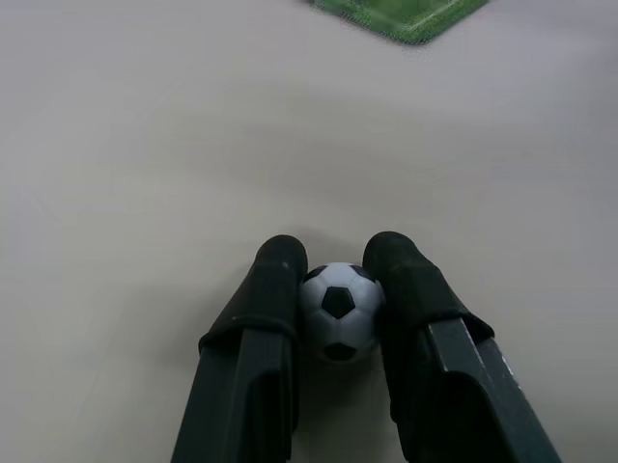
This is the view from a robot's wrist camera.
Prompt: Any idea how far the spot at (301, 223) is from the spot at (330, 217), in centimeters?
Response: ~1.0 cm

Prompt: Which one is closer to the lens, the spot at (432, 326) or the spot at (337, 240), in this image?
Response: Closer: the spot at (432, 326)

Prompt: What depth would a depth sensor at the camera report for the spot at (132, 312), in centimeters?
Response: 9.9 cm from the camera.

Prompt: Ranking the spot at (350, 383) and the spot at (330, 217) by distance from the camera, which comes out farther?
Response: My answer is the spot at (330, 217).

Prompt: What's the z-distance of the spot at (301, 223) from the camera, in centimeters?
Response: Roughly 12.0 cm from the viewpoint.

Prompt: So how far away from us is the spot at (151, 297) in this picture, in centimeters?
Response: About 10.1 cm from the camera.

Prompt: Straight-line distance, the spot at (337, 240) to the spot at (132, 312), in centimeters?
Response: Looks like 6.0 cm.

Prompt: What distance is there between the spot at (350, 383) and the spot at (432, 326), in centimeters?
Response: It comes to 3.2 cm.

